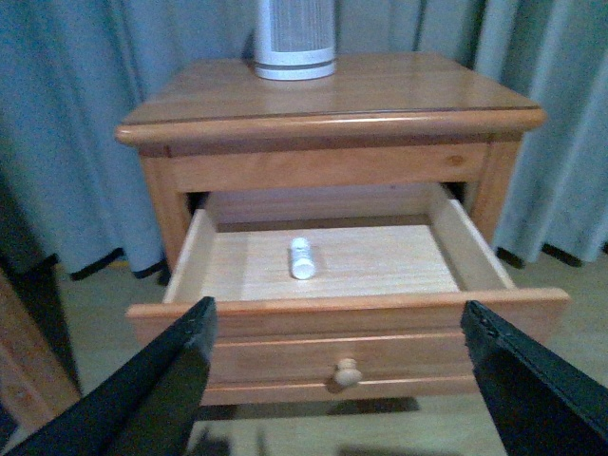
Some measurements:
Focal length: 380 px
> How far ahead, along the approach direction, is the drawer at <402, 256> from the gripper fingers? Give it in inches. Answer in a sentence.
Along the tool axis, the drawer at <402, 256> sits beyond the tool tip by 13.7 in.
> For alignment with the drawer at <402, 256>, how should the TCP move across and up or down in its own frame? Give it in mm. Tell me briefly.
Go 124 mm right and 213 mm down.
